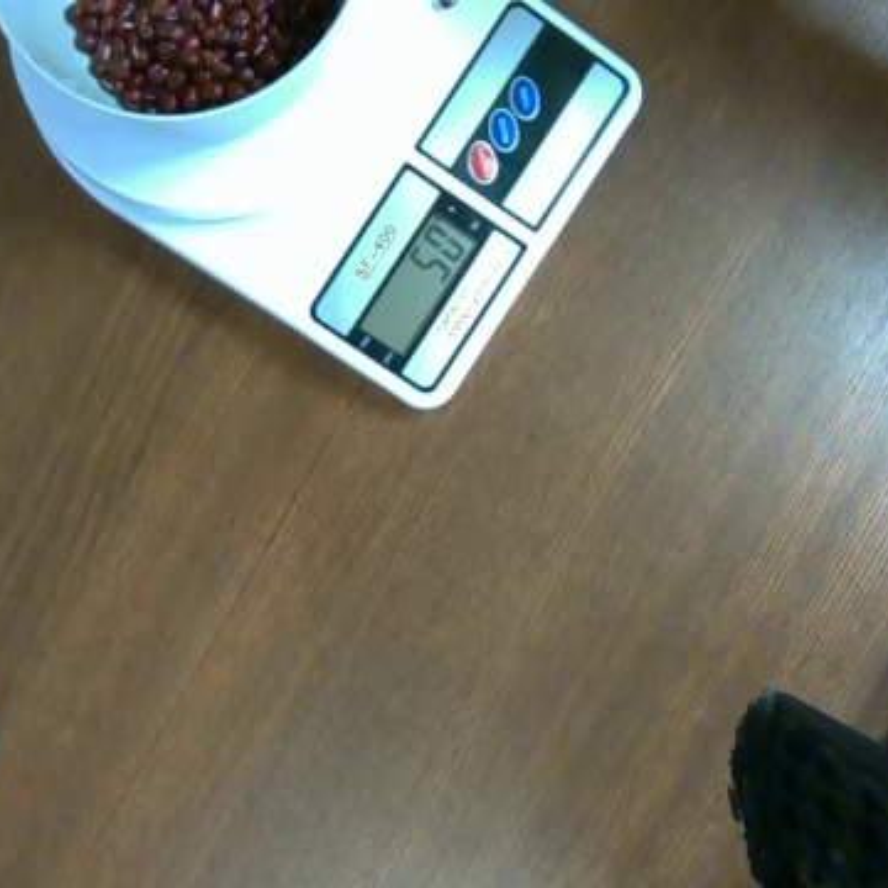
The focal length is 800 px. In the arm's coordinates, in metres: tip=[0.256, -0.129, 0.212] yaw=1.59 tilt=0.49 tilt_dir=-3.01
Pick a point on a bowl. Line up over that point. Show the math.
Bowl: pixel (40, 35)
Where the gripper would land: (406, 548)
Error right in the image ≈ -0.115 m
Error up in the image ≈ 0.166 m
Image right, in the arm's axes = (cos(yaw), sin(yaw)) = (cos(1.59), sin(1.59)) = (-0.019, 1.000)
Image up, in the arm's axes = (-sin(yaw), cos(yaw)) = (-1.000, -0.019)
Move = error right × image right + error up × image up = -0.115 × (-0.019, 1.000) + 0.166 × (-1.000, -0.019) = (-0.164, -0.118) m
New position = tip + move = (0.256, -0.129) + (-0.164, -0.118) = (0.092, -0.247) m
Length of the move = √((-0.164)² + (-0.118)²) = 0.202 m
Already lined up (within 0.02 m)? 0.202 ≥ 0.02, so no
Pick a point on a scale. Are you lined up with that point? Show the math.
Scale: pixel (376, 213)
Where the gripper would land: (406, 548)
Error right in the image ≈ -0.012 m
Error up in the image ≈ 0.126 m
Image right, in the arm's axes = (cos(yaw), sin(yaw)) = (cos(1.59), sin(1.59)) = (-0.019, 1.000)
Image up, in the arm's axes = (-sin(yaw), cos(yaw)) = (-1.000, -0.019)
Move = error right × image right + error up × image up = -0.012 × (-0.019, 1.000) + 0.126 × (-1.000, -0.019) = (-0.126, -0.014) m
New position = tip + move = (0.256, -0.129) + (-0.126, -0.014) = (0.130, -0.143) m
Length of the move = √((-0.126)² + (-0.014)²) = 0.127 m
Lined up (within 0.02 m)? 0.127 ≥ 0.02, so no
